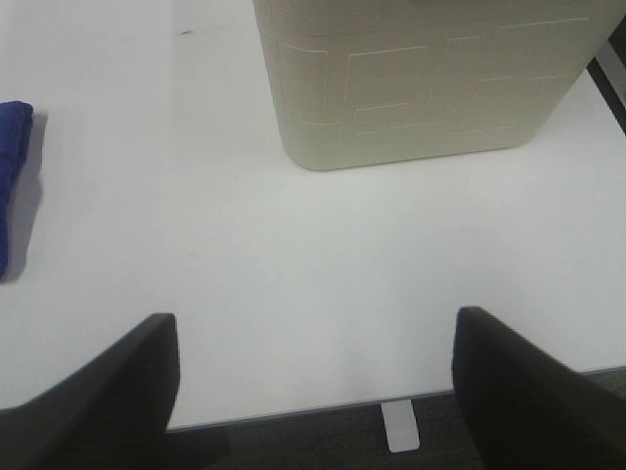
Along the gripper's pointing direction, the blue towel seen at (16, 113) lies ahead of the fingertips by 0.294 m.
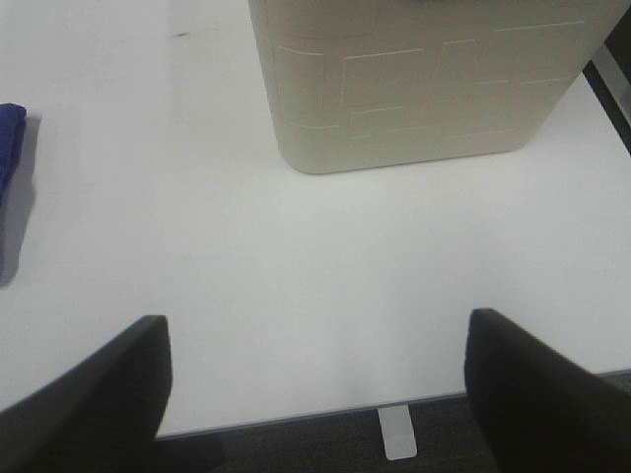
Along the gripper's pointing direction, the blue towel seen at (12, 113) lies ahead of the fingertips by 0.296 m.
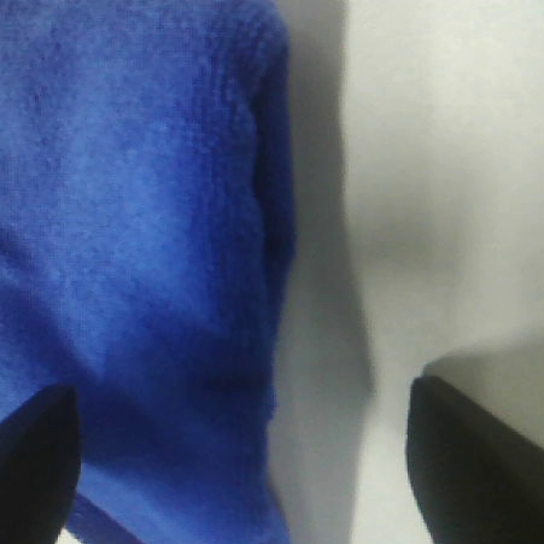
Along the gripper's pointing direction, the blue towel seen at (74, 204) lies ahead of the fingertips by 0.015 m.
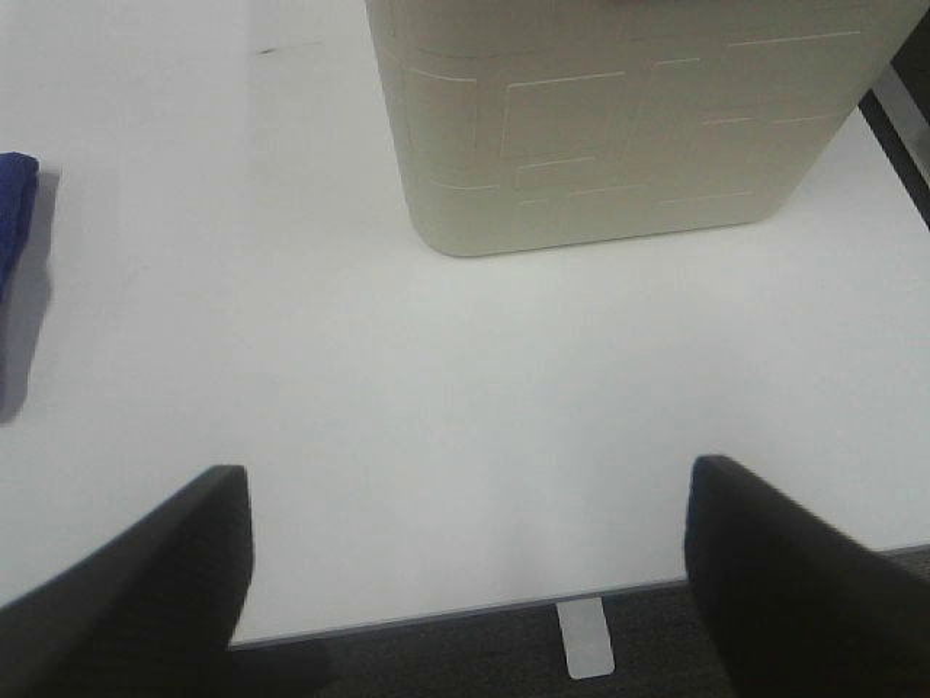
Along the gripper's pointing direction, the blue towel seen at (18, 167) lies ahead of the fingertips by 0.296 m.
